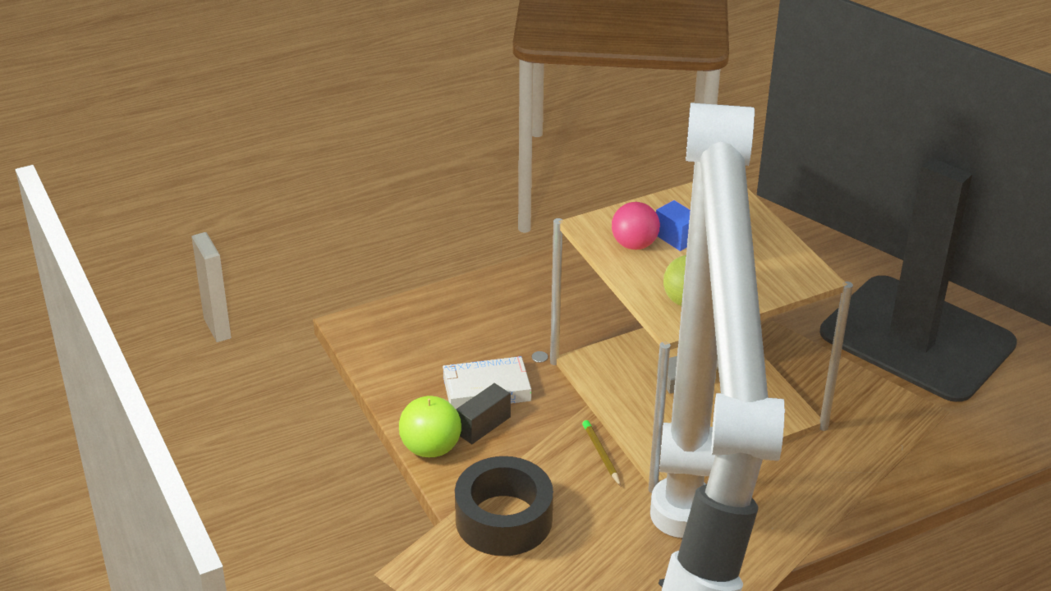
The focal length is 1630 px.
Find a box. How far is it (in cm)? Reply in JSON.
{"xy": [485, 375], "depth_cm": 206.6}
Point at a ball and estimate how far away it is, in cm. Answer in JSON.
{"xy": [635, 225], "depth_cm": 189.5}
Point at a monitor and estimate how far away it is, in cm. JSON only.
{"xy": [915, 181], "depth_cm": 203.4}
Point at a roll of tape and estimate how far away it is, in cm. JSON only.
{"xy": [503, 527], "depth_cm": 182.9}
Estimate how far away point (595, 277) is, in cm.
225.8
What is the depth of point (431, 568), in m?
1.843
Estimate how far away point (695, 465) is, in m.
1.816
